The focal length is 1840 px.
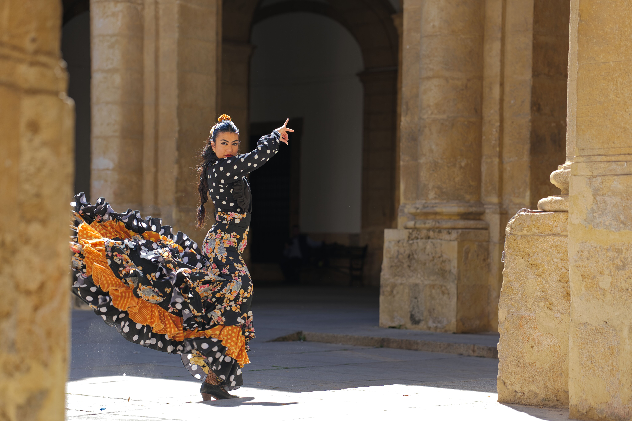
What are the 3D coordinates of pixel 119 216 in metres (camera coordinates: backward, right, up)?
(-11.75, -1.26, -0.04)

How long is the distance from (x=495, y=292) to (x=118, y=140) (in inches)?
255

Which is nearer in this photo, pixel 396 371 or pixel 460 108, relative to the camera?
pixel 396 371

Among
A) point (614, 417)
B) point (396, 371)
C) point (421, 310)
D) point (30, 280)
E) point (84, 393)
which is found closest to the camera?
point (30, 280)

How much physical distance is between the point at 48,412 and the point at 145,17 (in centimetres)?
1917

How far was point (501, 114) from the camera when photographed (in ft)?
63.0

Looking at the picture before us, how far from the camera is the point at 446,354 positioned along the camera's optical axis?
16562mm

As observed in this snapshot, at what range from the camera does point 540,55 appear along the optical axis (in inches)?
742

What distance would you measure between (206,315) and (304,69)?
99.4ft

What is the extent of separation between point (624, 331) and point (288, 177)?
107ft

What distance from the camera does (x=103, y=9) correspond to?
76.5 ft

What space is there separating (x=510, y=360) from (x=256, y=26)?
3203 cm

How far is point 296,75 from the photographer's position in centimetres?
4125

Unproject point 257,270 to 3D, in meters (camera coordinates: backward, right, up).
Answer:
(-40.66, -1.30, -1.32)

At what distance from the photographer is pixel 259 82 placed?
42437 millimetres

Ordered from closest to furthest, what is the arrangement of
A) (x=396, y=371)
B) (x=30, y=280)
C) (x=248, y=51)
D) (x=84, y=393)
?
1. (x=30, y=280)
2. (x=84, y=393)
3. (x=396, y=371)
4. (x=248, y=51)

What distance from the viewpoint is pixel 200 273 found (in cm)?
1105

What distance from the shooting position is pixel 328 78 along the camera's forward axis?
1586 inches

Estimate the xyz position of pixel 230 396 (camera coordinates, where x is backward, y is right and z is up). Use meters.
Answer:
(-10.81, -0.50, -1.09)

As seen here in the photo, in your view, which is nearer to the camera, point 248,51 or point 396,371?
point 396,371

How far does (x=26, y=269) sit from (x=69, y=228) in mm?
380

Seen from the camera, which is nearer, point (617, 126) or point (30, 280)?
point (30, 280)

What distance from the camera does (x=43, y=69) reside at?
4566 millimetres
